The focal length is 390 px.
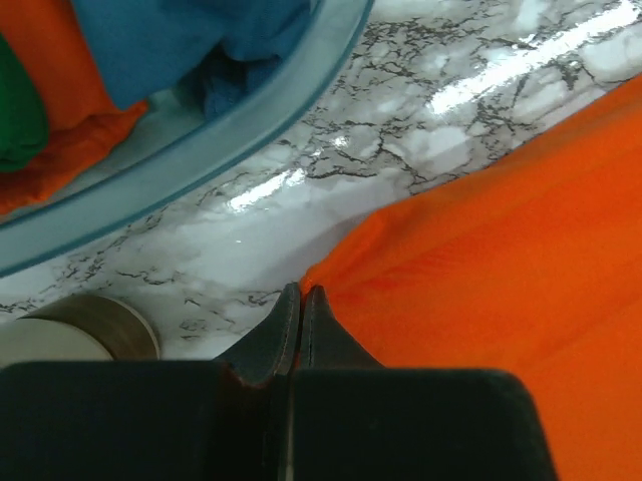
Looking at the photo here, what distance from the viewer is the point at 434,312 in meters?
0.190

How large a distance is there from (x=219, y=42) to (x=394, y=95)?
0.082 meters

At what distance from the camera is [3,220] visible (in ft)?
0.577

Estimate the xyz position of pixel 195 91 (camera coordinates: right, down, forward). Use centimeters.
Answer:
(-5.6, -6.7, 17.0)

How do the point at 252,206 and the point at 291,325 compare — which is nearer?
the point at 291,325

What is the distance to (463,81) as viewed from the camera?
180 millimetres

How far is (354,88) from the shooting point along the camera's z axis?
18.1 cm

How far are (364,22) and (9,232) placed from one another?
0.124 meters

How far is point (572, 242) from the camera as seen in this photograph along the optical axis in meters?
0.184

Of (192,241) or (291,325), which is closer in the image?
(291,325)

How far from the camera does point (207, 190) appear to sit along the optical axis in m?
0.192

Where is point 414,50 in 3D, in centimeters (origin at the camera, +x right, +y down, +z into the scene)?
(4.2, -8.9, 17.8)

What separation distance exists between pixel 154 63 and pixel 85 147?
8.1cm

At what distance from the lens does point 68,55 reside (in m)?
0.151

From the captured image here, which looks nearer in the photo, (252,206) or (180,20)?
(180,20)

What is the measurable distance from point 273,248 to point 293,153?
47 mm

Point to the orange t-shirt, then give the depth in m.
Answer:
(502, 261), 0.185 m

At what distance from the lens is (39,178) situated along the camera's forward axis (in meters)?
0.176
